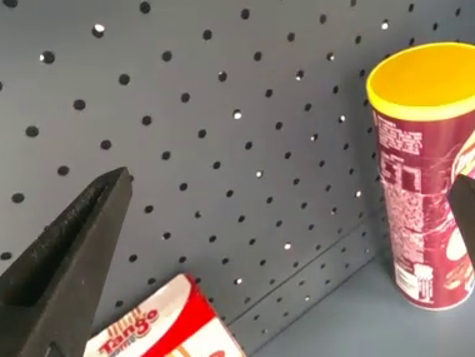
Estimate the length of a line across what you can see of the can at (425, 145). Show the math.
Actual size ≈ 20.6 cm
Edge pixels: (406, 297), (438, 43)
Size in pixels = √((438 − 406)² + (297 − 43)²) = 256 px
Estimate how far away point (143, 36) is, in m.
0.20
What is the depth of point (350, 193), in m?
0.34
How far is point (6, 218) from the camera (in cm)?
20.8
